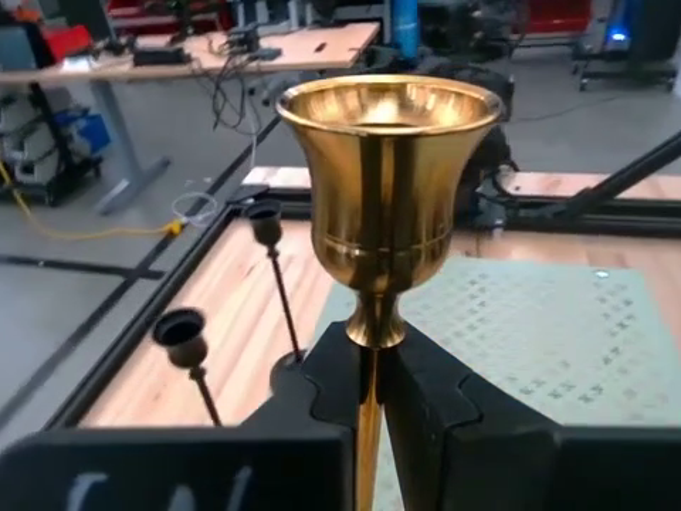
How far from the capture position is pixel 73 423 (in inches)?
17.85

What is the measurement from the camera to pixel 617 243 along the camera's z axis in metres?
0.617

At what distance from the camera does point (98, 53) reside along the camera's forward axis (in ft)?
7.177

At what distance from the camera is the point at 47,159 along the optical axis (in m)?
2.594

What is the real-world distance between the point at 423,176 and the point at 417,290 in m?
0.510

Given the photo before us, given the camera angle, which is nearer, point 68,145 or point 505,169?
point 505,169

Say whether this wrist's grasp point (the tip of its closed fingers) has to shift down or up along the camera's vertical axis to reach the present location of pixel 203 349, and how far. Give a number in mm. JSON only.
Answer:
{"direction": "down", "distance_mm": 37}

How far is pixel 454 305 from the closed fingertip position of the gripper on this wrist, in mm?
458

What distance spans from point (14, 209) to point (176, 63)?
59.75 inches

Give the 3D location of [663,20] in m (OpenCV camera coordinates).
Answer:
(2.115, -1.539, 3.047)

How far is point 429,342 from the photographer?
0.088 metres

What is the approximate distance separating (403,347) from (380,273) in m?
0.016

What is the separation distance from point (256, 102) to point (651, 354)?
374.4 centimetres

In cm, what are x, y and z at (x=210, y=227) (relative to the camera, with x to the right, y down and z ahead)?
(-20.4, -4.3, 71.7)

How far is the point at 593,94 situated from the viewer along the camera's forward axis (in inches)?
129.53

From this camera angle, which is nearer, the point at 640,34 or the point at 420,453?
the point at 420,453

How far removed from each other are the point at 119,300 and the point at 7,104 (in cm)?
135.5

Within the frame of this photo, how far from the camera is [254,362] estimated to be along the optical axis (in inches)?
19.89

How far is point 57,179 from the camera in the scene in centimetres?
266.5

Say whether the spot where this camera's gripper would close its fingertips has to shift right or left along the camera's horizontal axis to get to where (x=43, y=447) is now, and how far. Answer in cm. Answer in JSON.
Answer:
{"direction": "left", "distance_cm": 3.0}

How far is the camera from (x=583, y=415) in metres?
0.420

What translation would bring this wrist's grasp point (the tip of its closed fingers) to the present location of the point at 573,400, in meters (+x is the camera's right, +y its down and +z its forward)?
(0.211, 0.117, 0.323)

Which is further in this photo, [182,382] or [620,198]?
[620,198]

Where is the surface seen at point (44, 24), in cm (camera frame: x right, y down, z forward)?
(-141.4, -110.1, 215.0)

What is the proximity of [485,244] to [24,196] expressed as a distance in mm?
2919

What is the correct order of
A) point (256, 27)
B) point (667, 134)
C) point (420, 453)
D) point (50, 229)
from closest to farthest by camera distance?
point (420, 453)
point (256, 27)
point (50, 229)
point (667, 134)

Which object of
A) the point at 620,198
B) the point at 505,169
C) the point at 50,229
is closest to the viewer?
the point at 620,198
